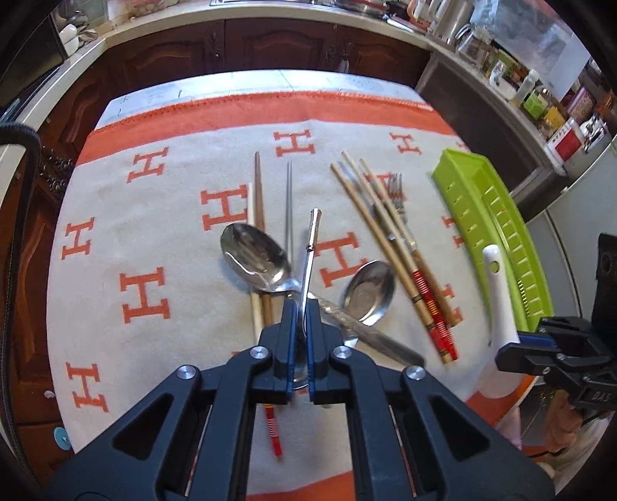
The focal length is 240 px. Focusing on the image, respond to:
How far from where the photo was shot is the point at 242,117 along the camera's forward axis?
0.277 metres

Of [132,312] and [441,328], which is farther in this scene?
[441,328]

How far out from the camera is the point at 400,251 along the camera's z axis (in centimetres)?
21.6

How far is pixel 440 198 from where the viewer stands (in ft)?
0.899

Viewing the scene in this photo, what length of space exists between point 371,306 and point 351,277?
1.23 inches

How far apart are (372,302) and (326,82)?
0.398m

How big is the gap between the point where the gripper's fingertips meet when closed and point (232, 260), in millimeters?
64

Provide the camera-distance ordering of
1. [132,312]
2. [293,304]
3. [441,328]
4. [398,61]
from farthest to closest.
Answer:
[398,61]
[441,328]
[132,312]
[293,304]

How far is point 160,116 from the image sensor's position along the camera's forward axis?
0.262 meters

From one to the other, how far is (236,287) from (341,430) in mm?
146

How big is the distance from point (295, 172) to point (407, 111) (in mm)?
301

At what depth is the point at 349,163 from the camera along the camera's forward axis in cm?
25.0

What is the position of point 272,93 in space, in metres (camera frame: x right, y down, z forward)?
(-0.046, -0.231, 0.314)

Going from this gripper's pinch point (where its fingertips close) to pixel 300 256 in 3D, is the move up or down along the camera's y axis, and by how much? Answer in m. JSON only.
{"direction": "up", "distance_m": 0.022}

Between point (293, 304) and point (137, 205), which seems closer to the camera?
point (293, 304)

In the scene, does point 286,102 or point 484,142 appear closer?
point 286,102

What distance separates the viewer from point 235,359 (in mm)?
74

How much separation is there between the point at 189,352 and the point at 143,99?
402mm

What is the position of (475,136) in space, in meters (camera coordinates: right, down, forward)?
(0.587, -0.356, 0.585)

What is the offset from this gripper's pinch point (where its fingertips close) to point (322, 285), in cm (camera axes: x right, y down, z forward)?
(1.7, 0.2, 6.4)

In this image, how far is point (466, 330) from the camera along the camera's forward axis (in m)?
0.196

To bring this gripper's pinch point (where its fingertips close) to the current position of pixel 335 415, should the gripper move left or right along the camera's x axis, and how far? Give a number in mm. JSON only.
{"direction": "right", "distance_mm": 26}

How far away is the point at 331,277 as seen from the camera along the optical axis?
200 mm

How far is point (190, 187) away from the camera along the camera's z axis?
216 millimetres

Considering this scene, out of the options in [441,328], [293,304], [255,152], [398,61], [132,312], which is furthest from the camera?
[398,61]

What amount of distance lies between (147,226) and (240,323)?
127 mm

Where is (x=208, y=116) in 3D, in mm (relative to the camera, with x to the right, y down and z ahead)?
(-125, -168, 270)
